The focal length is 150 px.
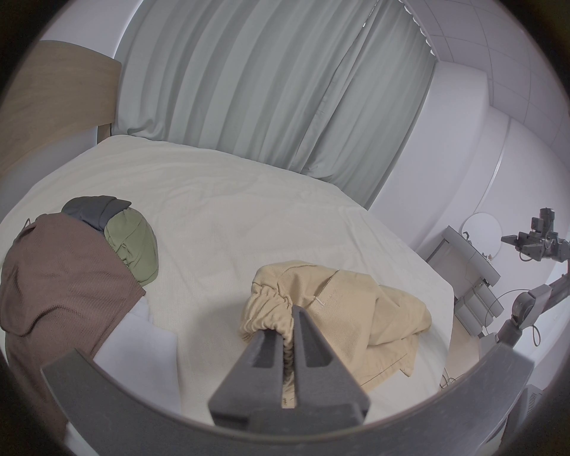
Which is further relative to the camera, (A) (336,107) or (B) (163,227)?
(A) (336,107)

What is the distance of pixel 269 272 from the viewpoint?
0.101 metres

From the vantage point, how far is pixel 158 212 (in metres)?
0.288

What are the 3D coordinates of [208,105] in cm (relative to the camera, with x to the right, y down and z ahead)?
(-48.3, -77.4, 74.7)

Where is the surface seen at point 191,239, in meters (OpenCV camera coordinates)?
(-0.186, 0.022, 0.277)

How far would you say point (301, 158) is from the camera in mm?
1256

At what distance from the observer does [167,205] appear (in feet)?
1.041

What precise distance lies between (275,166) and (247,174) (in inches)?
23.39

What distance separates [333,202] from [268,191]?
1.548 ft

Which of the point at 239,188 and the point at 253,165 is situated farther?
the point at 253,165

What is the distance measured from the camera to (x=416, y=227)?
1.522 meters

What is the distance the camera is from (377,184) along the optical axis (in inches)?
70.39

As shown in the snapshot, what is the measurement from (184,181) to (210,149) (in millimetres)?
657

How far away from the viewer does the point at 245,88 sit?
77.3cm

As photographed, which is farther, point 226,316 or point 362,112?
point 362,112

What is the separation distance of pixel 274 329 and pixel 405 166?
2294 mm

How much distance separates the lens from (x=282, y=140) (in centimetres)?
113.1

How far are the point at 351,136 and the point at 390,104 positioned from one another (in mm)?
645

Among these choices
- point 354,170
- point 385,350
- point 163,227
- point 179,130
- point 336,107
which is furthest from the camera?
point 354,170

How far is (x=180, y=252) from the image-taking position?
0.798ft

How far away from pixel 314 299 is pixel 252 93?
120.4 centimetres

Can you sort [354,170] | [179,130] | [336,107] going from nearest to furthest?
[179,130] → [336,107] → [354,170]

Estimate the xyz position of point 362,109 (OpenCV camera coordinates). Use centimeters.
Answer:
(71.9, -110.6, 111.6)
